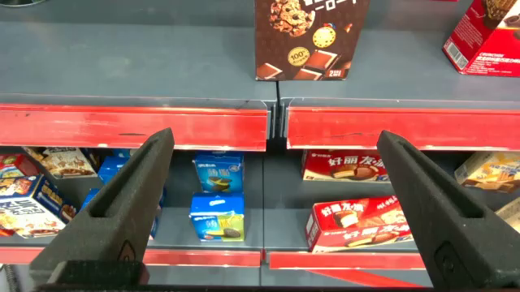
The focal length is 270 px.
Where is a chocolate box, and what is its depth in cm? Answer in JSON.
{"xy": [307, 28], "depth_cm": 22.3}
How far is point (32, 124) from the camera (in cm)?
25.0
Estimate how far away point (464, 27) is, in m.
0.271
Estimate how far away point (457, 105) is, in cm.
25.0
